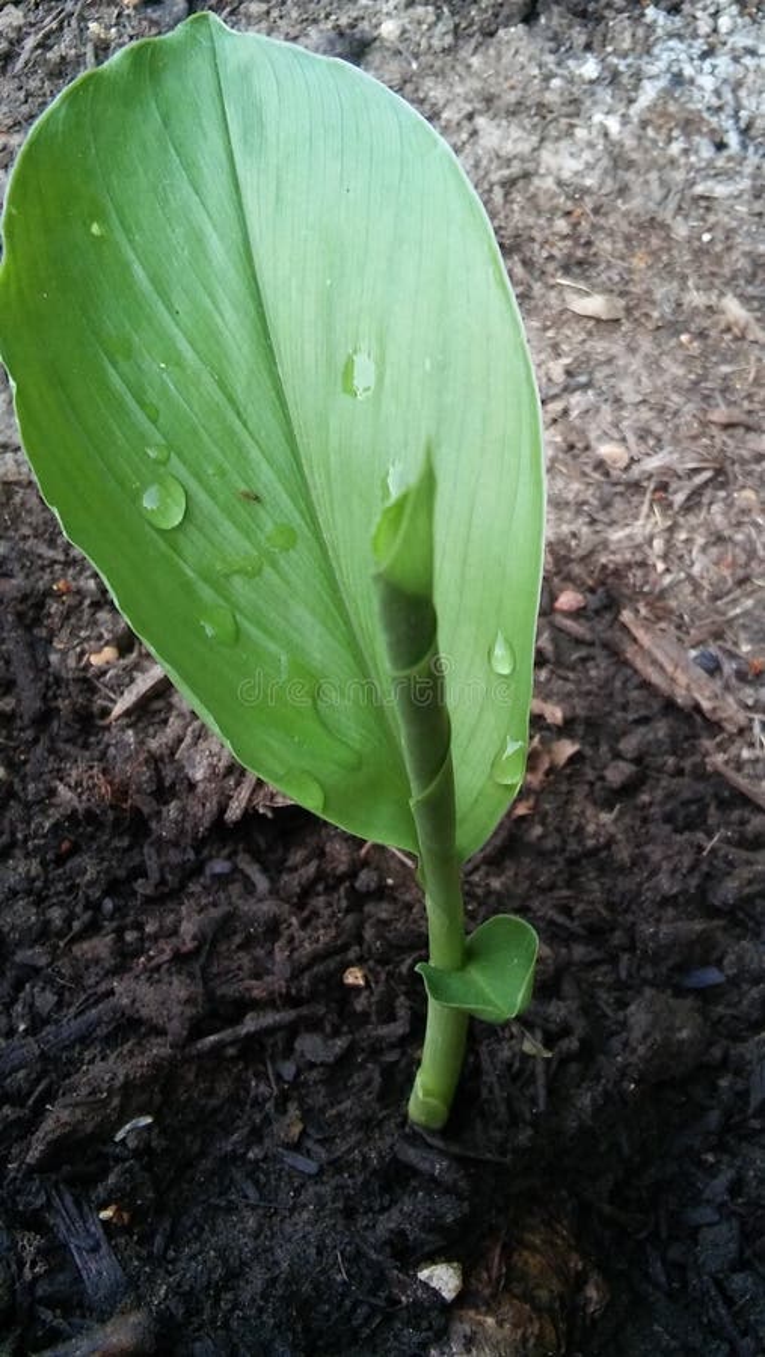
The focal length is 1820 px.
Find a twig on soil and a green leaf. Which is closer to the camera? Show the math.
Twig on soil: pixel (252, 1027), depth ≈ 29.8 cm
Green leaf: pixel (489, 971), depth ≈ 25.4 cm
Comparison: 25.4 < 29.8
Closer: green leaf
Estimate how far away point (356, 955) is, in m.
0.306
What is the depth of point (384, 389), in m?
0.252
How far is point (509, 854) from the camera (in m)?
0.319
